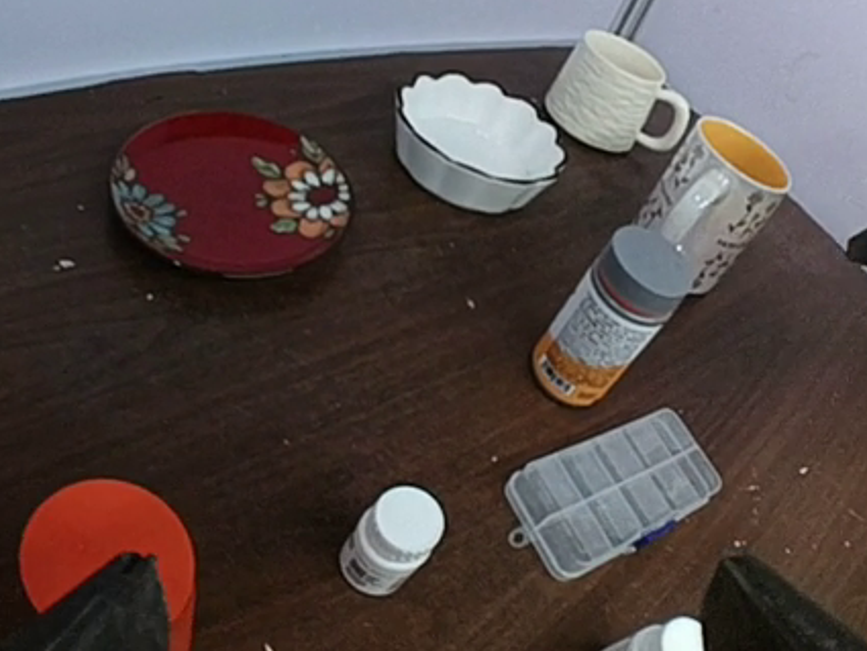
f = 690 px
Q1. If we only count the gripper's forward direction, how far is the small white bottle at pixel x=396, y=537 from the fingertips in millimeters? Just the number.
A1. 120

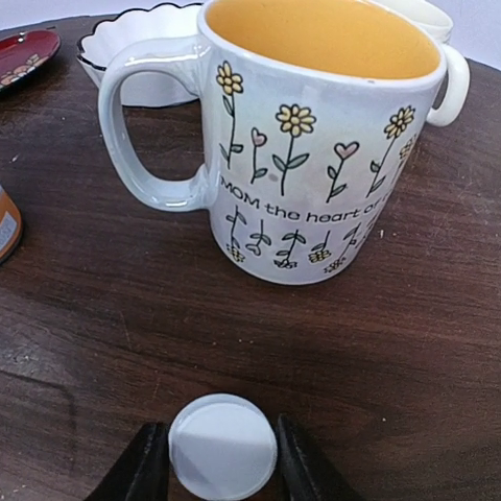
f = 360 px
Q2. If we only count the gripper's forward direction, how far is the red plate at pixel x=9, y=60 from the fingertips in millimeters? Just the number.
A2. 324

